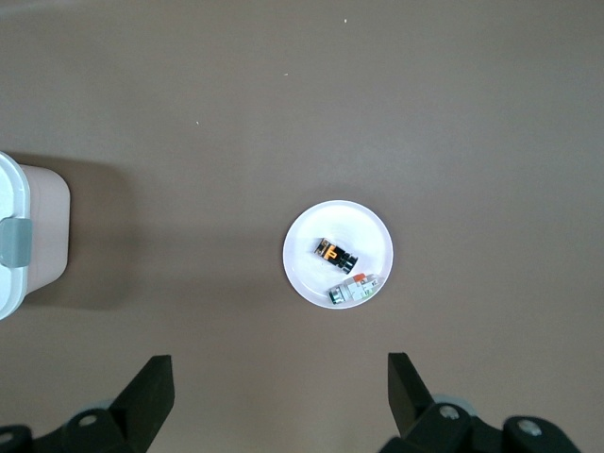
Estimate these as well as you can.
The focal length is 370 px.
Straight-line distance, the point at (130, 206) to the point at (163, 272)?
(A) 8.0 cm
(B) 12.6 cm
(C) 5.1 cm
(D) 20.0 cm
(B)
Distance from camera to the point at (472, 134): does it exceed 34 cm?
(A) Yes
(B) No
(A)
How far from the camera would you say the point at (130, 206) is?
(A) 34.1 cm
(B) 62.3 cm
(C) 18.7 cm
(B)
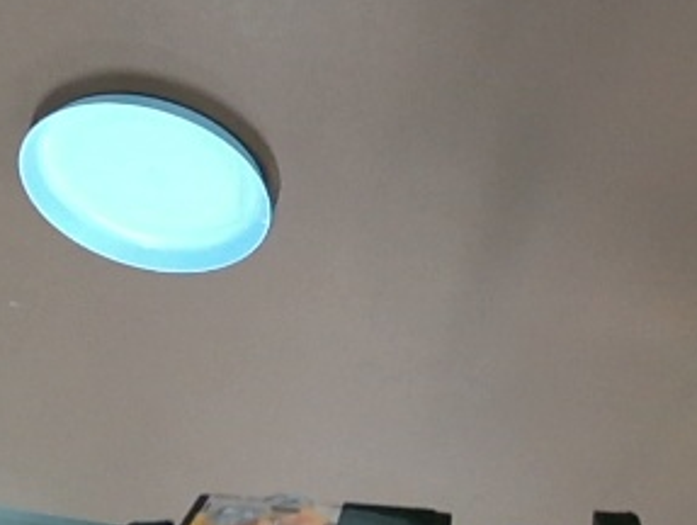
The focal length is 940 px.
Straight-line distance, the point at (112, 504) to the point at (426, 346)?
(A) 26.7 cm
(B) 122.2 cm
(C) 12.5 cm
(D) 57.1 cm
(D)
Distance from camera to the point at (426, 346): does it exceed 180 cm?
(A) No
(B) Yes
(A)
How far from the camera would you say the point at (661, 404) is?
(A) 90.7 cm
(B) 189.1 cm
(A)
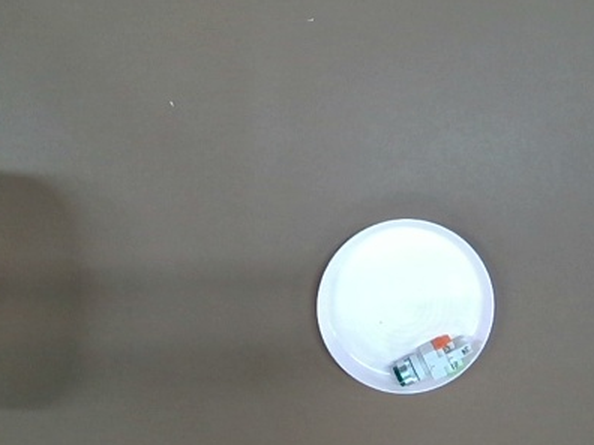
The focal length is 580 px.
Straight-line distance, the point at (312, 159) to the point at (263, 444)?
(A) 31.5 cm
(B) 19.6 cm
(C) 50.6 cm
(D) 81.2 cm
(A)
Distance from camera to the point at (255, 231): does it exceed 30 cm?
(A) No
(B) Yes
(B)
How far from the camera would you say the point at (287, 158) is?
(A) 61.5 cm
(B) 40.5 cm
(A)
